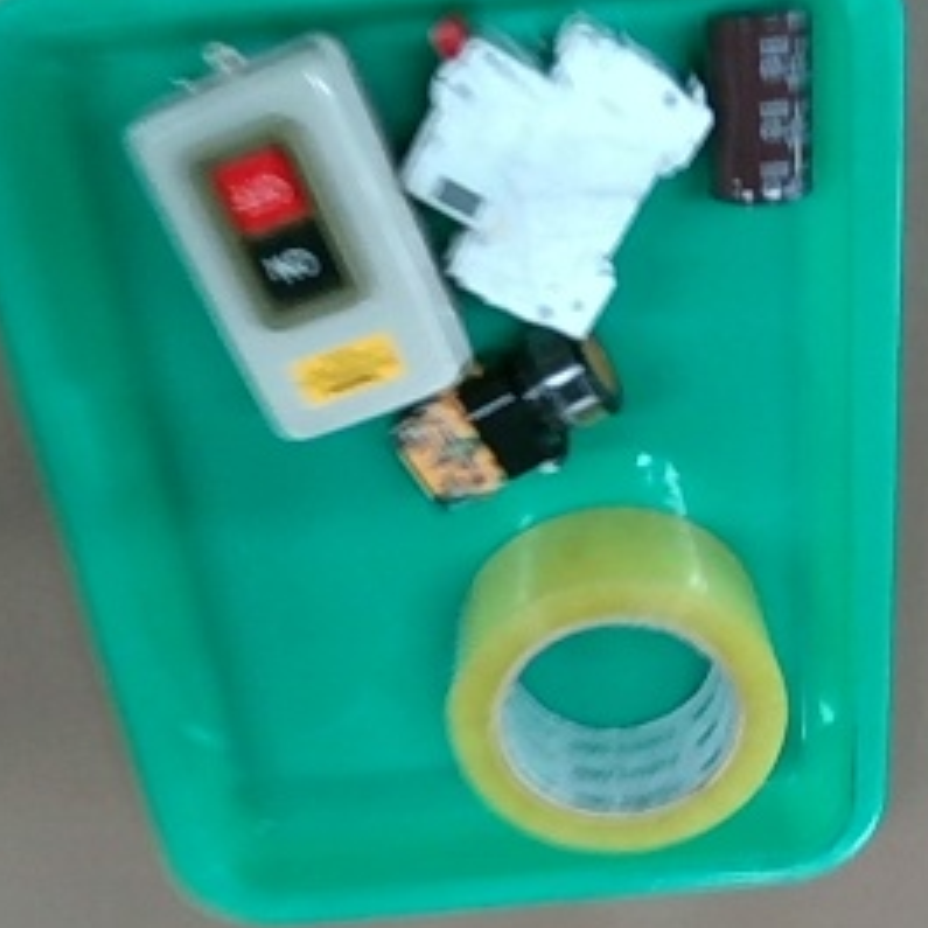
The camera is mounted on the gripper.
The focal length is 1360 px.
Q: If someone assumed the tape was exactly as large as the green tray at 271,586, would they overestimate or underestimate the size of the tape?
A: overestimate
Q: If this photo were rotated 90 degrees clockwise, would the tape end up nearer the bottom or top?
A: bottom
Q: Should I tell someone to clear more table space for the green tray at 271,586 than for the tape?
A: yes
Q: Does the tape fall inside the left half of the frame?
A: no
